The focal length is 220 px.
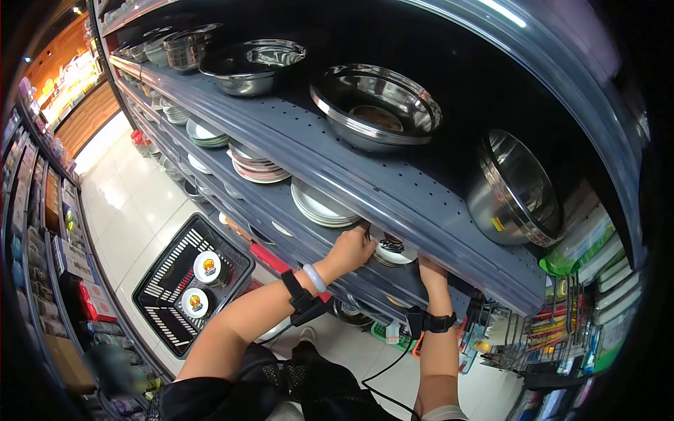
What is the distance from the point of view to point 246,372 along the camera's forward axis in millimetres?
339

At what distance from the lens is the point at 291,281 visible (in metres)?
0.327

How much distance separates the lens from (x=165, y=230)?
4.458ft

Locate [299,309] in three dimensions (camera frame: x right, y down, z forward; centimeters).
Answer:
(-4.5, 18.7, 32.1)

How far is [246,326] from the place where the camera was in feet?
0.837

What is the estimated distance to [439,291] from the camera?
33.1cm

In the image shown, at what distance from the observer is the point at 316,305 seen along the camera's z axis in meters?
0.347

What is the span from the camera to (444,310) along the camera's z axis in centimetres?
31.9

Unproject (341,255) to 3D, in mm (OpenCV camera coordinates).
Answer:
(25, 100, 359)

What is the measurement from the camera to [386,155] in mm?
292

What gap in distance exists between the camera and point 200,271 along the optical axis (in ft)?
2.311

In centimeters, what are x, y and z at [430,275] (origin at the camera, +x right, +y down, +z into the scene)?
(19.2, 14.7, 35.0)

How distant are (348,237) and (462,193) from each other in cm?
21.0
